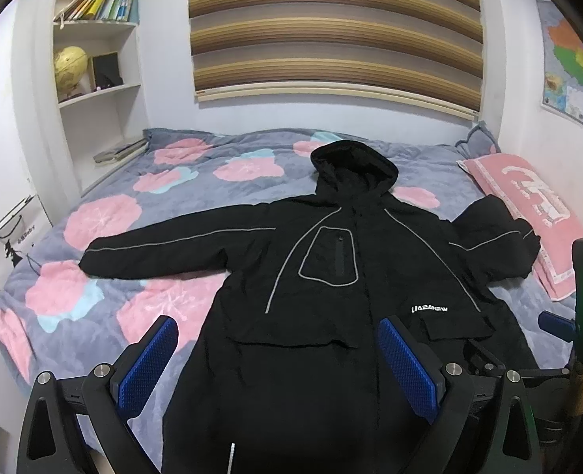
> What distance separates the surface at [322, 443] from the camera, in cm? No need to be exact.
18 centimeters
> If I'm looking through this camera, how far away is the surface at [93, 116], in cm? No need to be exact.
76 centimeters
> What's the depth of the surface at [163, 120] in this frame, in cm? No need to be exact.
100 centimeters
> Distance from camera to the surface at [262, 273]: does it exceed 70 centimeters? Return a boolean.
false
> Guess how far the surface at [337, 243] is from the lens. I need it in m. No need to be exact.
0.48 meters
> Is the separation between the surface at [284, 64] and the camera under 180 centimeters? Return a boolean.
true
